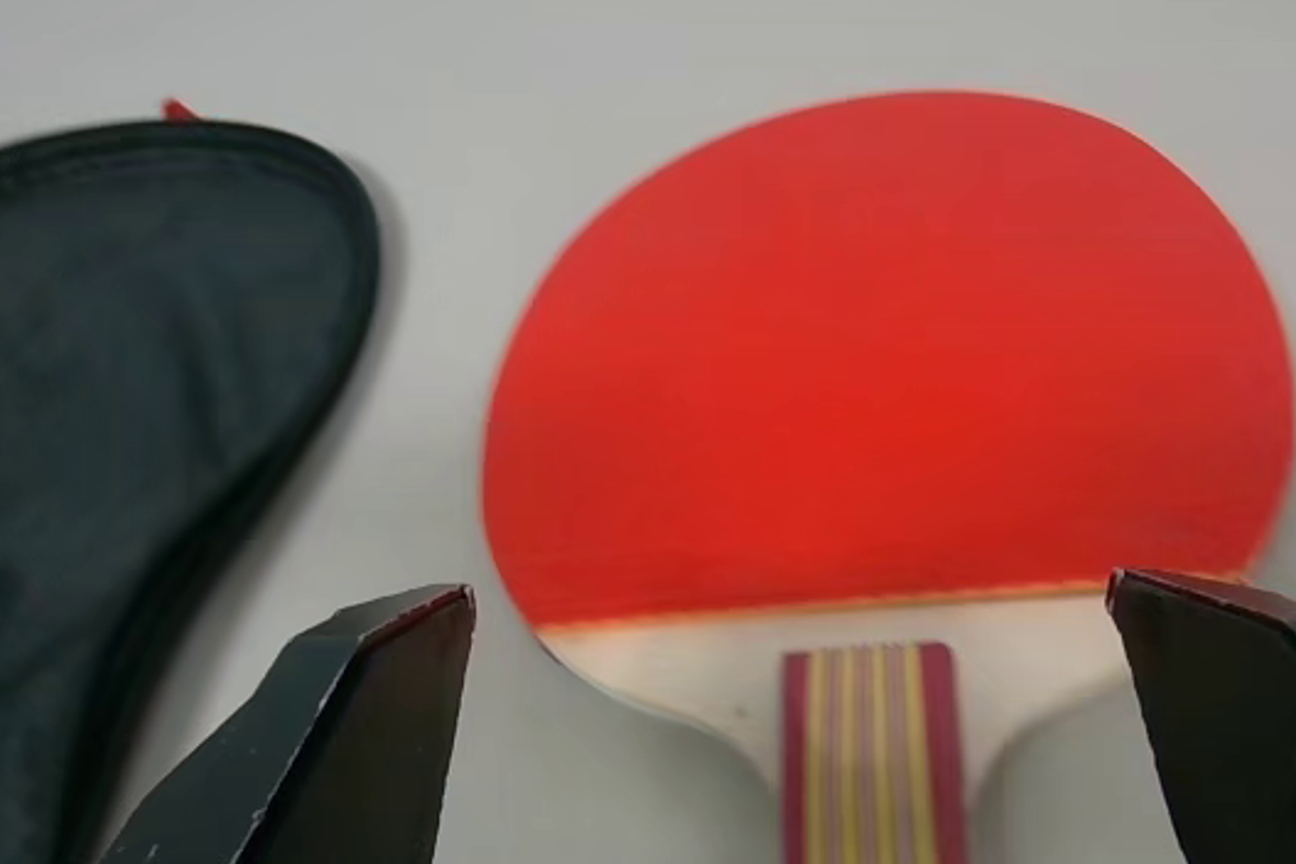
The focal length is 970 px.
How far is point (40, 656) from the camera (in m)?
0.197
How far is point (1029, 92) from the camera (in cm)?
23.5
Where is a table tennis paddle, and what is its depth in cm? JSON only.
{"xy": [904, 364], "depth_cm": 18.0}
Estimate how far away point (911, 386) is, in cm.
17.7
